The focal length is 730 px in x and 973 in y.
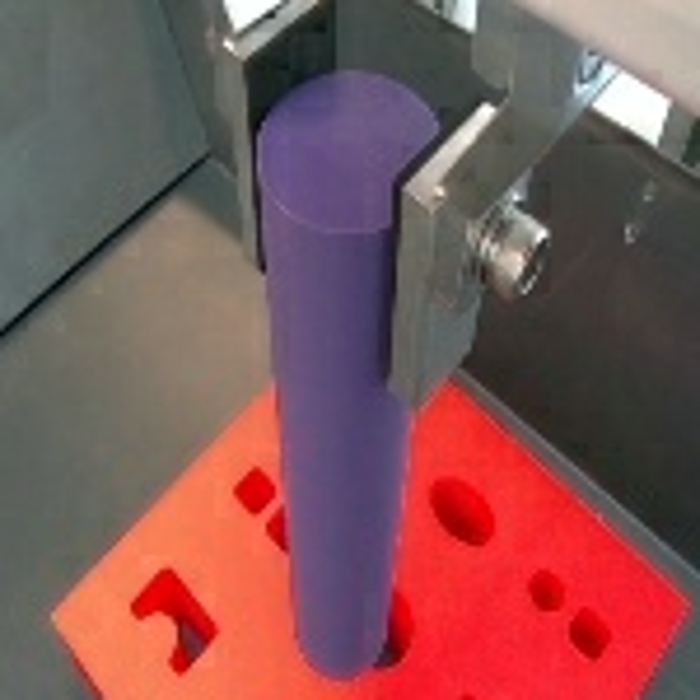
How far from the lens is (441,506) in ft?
1.33

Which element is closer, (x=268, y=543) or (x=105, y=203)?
(x=268, y=543)

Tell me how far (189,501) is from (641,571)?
236 mm

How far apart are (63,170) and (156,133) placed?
0.08m

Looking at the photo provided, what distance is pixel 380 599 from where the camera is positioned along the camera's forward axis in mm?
202

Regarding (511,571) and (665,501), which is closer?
(511,571)

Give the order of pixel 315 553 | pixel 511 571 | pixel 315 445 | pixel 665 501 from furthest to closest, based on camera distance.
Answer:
pixel 665 501 → pixel 511 571 → pixel 315 553 → pixel 315 445

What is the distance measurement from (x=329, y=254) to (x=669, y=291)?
298mm

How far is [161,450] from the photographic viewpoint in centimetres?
46.0

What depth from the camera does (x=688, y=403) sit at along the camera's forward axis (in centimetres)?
39.1

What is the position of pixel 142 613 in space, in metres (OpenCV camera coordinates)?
(-0.107, 0.102, 0.362)

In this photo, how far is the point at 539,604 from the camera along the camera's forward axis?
15.02 inches

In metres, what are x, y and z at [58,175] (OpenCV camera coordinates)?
(-0.214, -0.096, 0.535)

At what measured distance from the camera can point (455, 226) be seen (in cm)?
11.6

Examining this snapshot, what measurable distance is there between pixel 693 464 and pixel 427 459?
0.475 feet

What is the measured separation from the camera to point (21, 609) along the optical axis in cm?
40.2

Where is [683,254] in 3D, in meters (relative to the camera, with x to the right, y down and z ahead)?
(0.161, -0.034, 0.363)

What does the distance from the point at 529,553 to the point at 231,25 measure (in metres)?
0.29

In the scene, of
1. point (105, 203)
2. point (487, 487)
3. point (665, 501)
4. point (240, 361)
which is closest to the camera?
point (487, 487)

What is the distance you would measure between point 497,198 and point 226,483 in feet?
0.97

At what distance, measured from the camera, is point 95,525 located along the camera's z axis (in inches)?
16.98

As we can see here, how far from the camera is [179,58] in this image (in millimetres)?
590
